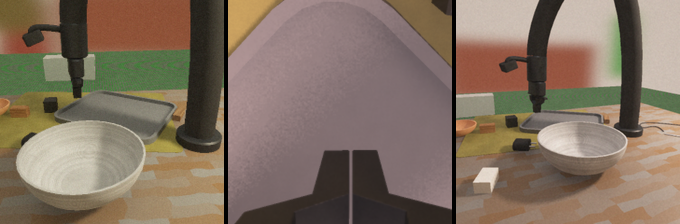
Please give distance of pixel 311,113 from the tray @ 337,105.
1.3 cm.
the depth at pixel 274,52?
18.8 cm.
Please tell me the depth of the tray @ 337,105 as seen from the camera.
19.6 cm.
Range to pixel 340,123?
20.0 cm.
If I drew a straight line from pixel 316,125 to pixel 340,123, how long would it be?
1.1 cm.
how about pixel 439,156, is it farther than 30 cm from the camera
No.
